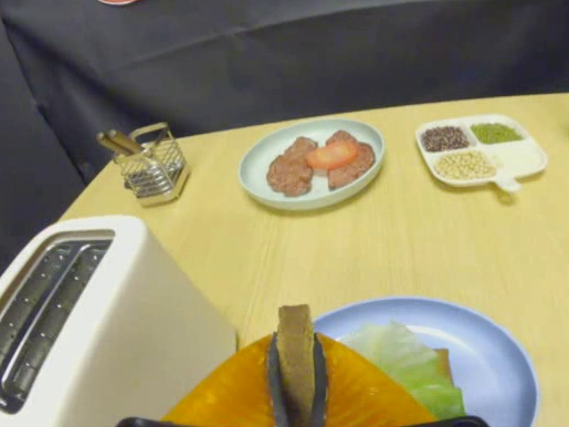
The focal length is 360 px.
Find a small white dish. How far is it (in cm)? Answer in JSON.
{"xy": [316, 128], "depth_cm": 54.5}
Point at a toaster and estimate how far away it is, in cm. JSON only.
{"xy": [95, 336], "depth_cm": 12.1}
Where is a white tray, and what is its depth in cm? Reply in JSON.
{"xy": [517, 156], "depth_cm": 39.9}
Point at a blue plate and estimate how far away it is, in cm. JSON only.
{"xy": [493, 370], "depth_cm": 19.2}
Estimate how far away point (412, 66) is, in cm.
67.4
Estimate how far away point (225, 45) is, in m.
0.67
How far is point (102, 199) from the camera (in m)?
0.54
